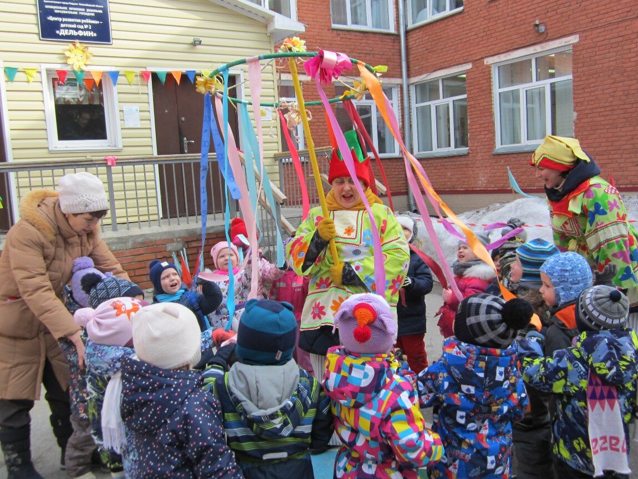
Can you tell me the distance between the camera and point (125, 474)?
214 centimetres

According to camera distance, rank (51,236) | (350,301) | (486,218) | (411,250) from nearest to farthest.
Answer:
(350,301) < (51,236) < (411,250) < (486,218)

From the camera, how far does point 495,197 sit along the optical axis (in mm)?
12084

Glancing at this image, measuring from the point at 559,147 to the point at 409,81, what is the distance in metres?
11.7

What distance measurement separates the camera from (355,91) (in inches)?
133

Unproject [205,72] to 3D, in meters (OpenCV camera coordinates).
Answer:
(-0.69, -1.02, 3.40)

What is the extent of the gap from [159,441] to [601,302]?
1.73m

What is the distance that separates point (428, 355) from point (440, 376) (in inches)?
118

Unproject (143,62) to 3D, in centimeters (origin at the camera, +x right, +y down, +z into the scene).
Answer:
(-285, -286, 905)

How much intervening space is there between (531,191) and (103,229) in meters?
8.15

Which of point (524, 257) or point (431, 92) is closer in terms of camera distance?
point (524, 257)

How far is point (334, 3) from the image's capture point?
1323 centimetres

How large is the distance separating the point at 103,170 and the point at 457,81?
8.54 meters

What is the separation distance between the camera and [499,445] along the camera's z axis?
2133 mm

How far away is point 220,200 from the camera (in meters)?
9.45

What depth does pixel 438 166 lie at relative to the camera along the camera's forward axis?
533 inches

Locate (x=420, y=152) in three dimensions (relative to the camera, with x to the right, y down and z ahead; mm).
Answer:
(2633, -2245, 14291)

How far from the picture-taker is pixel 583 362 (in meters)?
2.26

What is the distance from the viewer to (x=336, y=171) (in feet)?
10.3

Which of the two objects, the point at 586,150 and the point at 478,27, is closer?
the point at 586,150

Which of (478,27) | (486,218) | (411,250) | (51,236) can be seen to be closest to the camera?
(51,236)

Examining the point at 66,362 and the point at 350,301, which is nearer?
the point at 350,301

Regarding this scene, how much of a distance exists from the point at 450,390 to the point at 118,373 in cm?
131
